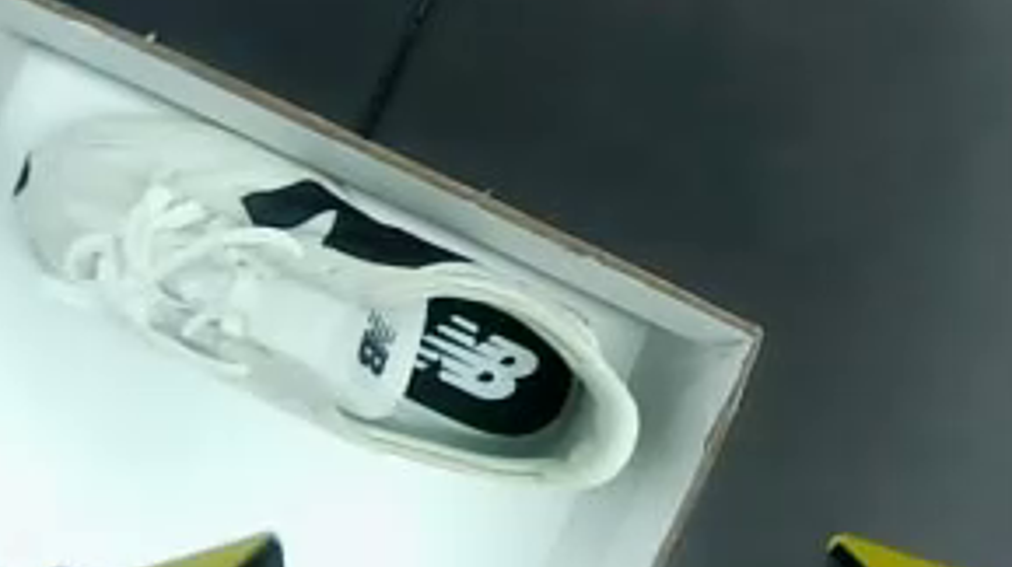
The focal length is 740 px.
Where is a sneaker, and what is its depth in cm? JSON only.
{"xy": [208, 239], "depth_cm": 25.9}
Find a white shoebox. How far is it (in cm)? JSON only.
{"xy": [8, 439], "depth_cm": 30.9}
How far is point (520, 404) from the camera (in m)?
0.337
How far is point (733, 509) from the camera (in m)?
0.429
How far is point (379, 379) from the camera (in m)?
0.276
